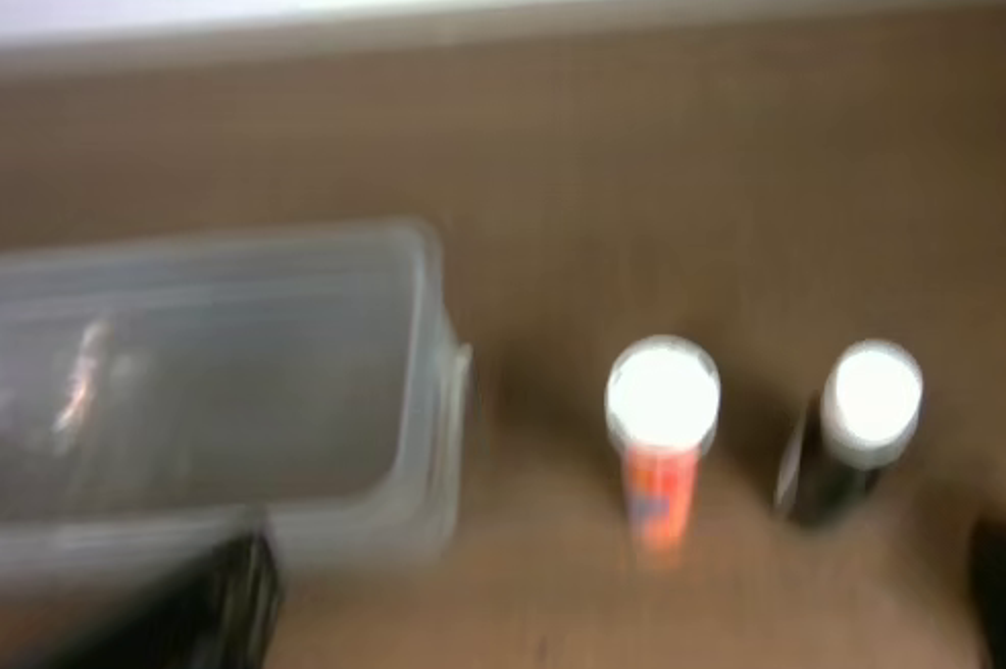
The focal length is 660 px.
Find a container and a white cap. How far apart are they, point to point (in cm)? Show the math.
Container: pixel (211, 380), depth: about 37.2 cm
White cap: pixel (874, 386), depth: about 22.6 cm
Offset in the image plane: about 31.4 cm
Depth offset = 37.2 - 22.6 = 14.6 cm
Total distance = sqrt(offset in the image plane^2 + depth offset^2) = sqrt(31.4^2 + 14.6^2) = 34.6 cm
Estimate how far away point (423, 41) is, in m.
0.534
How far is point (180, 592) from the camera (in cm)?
7.1
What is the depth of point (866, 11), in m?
0.516
